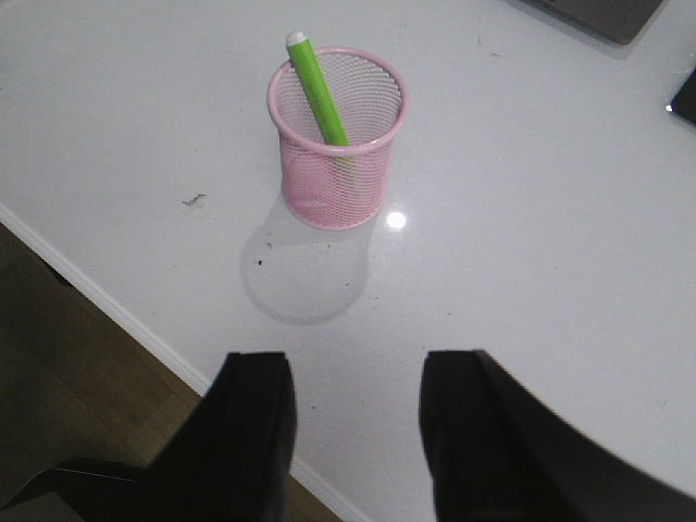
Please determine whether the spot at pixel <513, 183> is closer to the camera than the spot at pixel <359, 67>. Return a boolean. False
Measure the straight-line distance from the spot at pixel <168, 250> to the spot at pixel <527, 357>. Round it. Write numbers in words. Twenty-six centimetres
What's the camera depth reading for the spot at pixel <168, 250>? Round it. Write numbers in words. Thirty-nine centimetres
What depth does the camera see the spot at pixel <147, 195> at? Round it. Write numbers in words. Forty-one centimetres
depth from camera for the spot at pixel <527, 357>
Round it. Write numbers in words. Thirty-seven centimetres
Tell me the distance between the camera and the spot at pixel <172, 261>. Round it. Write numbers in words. Thirty-eight centimetres
